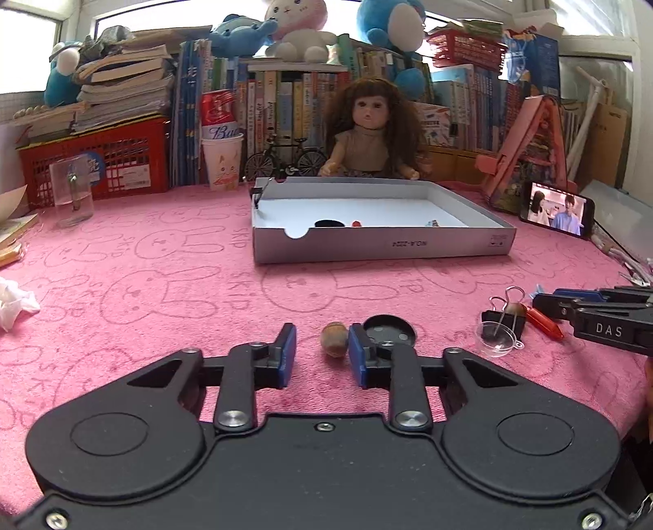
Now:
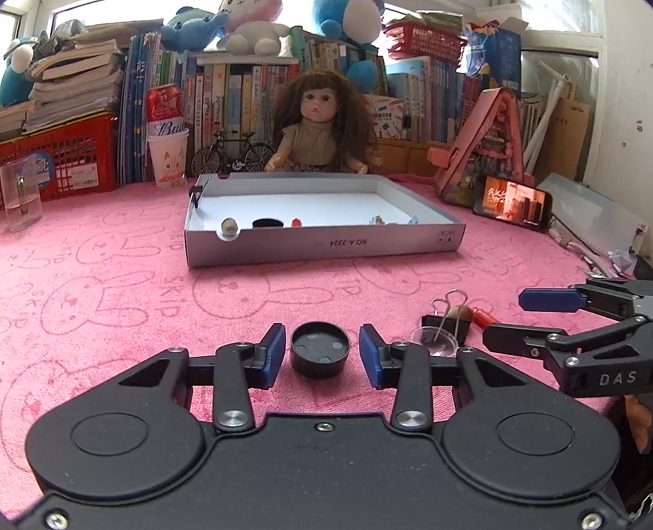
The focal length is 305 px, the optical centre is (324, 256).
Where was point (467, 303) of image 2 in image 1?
[523, 301]
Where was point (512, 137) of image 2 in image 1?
[556, 144]
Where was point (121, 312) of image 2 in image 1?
[188, 304]
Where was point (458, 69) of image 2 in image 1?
[500, 77]
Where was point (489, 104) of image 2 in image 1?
[533, 112]
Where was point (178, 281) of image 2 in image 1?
[246, 277]
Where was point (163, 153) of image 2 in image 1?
[218, 156]
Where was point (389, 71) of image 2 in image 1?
[434, 79]
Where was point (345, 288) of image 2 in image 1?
[409, 286]
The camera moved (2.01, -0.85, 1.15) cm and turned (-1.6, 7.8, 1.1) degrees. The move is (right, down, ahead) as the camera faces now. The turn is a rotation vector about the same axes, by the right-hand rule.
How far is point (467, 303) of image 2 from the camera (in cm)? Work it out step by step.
Same point in image 1: (523, 301)
Lens distortion: too large to triangulate
Depth by eye ≈ 24.6 cm
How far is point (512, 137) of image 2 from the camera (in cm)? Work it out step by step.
Same point in image 1: (556, 144)
Lens distortion: too large to triangulate
Depth by eye ≈ 46.1 cm
